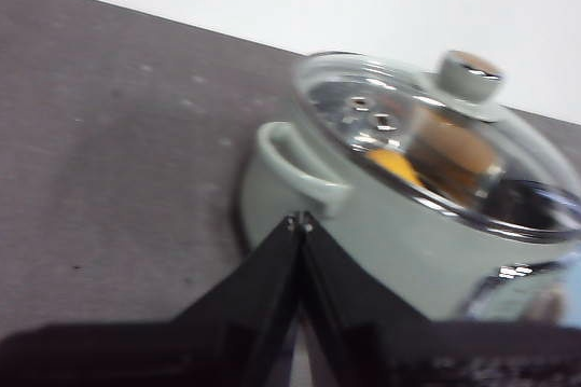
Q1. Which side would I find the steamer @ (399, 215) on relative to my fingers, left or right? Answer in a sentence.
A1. Compared with the jaws, the steamer @ (399, 215) is off to the right.

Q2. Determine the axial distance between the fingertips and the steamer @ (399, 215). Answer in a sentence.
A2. The axial distance from the jaws to the steamer @ (399, 215) is 13.6 cm.

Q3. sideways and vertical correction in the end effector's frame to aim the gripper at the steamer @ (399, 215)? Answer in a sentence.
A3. In gripper coordinates, pointing the fingers straight at the steamer @ (399, 215) calls for a shift of 5.5 cm right and 7.1 cm down.

